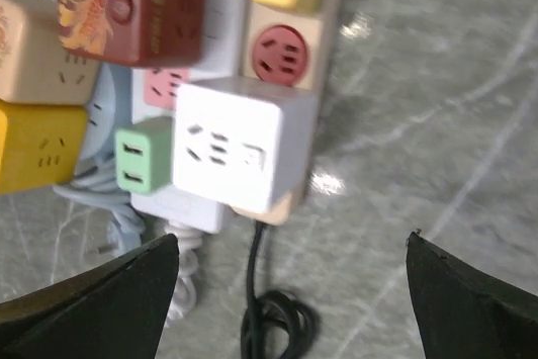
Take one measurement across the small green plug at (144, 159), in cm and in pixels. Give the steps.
Physical size ~ 4.5 cm
Endpoints: (144, 121), (144, 194)
Apparent size = 194 - 121 = 73 px
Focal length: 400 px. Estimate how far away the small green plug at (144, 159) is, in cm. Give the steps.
Distance from the camera = focal length * physical size / apparent size = 400 * 4.5 / 73 = 24.7 cm
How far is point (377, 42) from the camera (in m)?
0.248
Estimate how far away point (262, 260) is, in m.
0.328
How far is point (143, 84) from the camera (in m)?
0.271
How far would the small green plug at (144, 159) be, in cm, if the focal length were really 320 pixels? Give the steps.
Distance from the camera = focal length * physical size / apparent size = 320 * 4.5 / 73 = 19.7 cm
